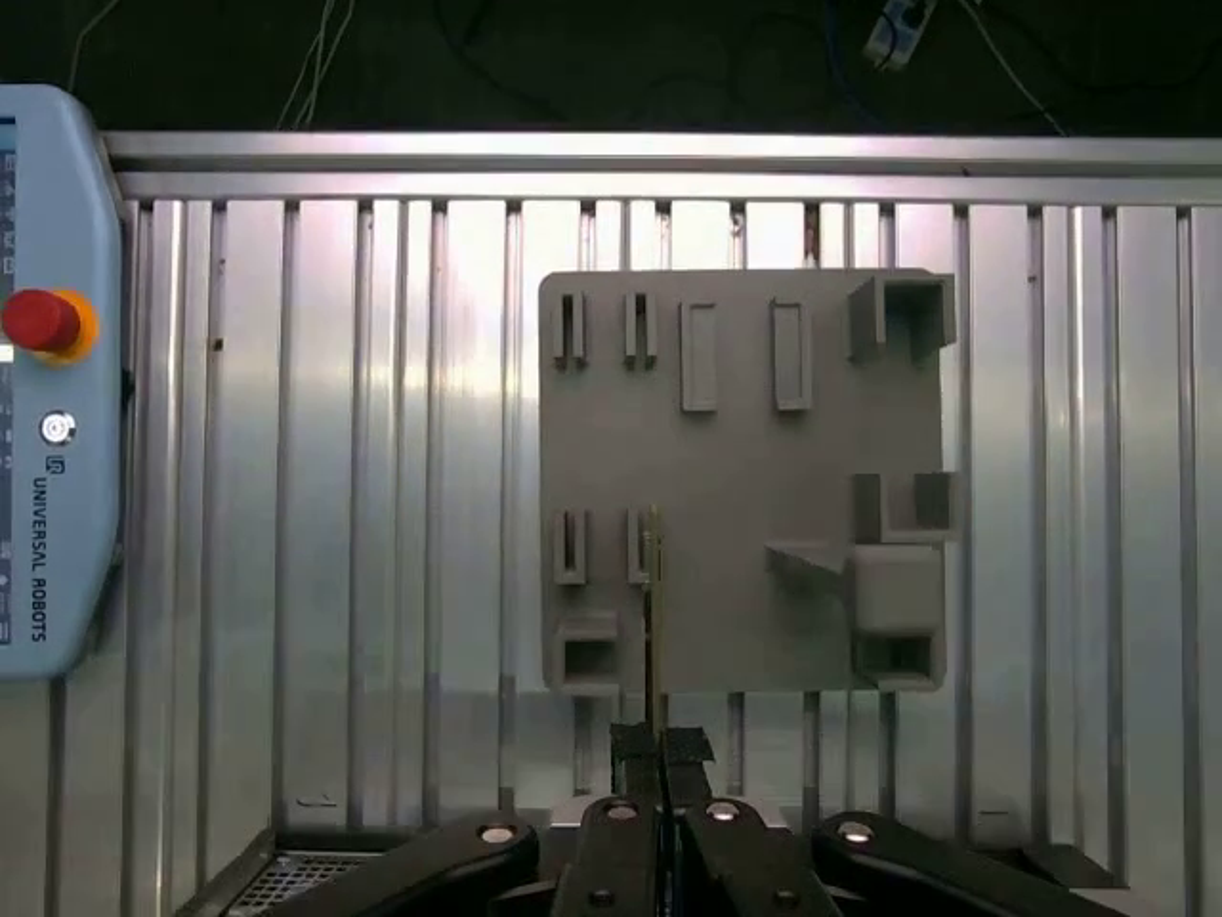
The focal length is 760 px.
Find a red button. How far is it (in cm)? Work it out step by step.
Pixel: (41, 323)
Edges: (40, 291), (40, 350)
Apparent span = 350 - 291 = 59 px
Actual span ≈ 2.8 cm
Depth = focal length × actual span / apparent span = 760 × 2.8 / 59 = 36.1 cm
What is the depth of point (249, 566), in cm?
39.8
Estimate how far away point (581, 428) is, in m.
0.391
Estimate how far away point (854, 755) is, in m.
0.391
